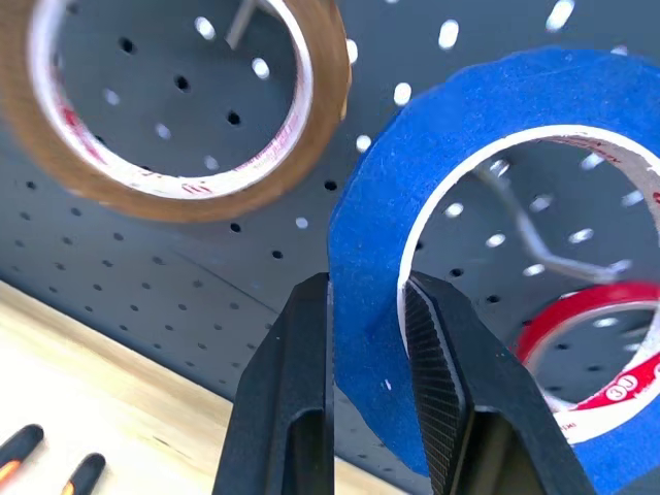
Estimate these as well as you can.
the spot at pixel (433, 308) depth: 8 centimetres.
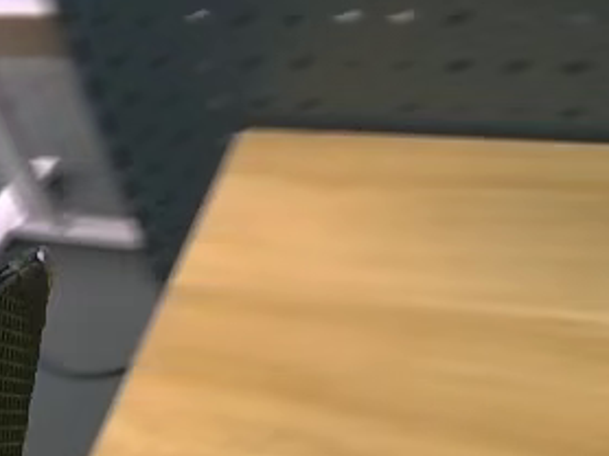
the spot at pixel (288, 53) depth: 38 centimetres.
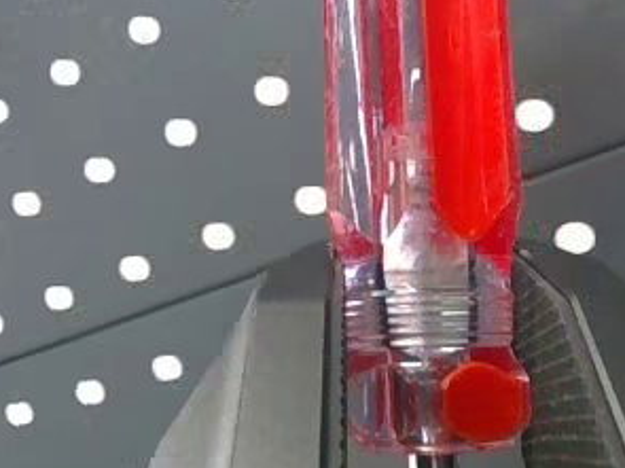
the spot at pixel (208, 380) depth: 8 centimetres.
